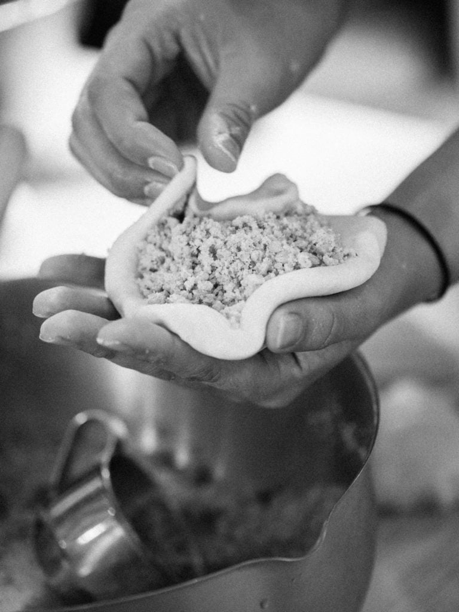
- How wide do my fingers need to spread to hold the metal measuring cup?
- About 79 mm.
